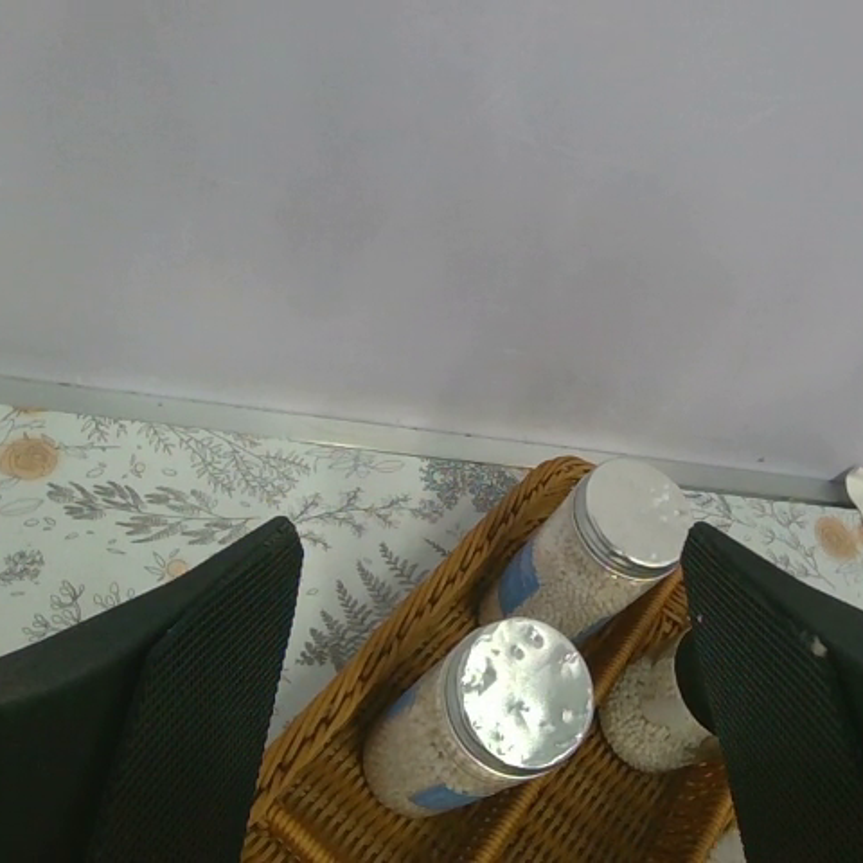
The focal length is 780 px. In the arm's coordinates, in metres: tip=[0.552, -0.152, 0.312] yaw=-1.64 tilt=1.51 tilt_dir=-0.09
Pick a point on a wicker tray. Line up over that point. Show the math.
Wicker tray: pixel (615, 813)
Where the gripper would land: (278, 816)
Offset right in the picture ~ 0.182 m
Offset up in the picture ~ 0.014 m
Picture right, in the arm's axes = (cos(yaw), sin(yaw)) = (cos(-1.64), sin(-1.64)) = (-0.069, -0.998)
Picture up, in the arm's axes = (-sin(yaw), cos(yaw)) = (0.998, -0.069)
Move = offset right * picture right + offset up * picture up = 0.182 * (-0.069, -0.998) + 0.014 * (0.998, -0.069) = (0.001, -0.183) m
New position = tip + move = (0.552, -0.152) + (0.001, -0.183) = (0.553, -0.335) m
Length of the move = sqrt(0.001**2 + (-0.183)**2) = 0.183 m
Lined up to begin with (within 0.02 m)? 0.183 >= 0.02, so no
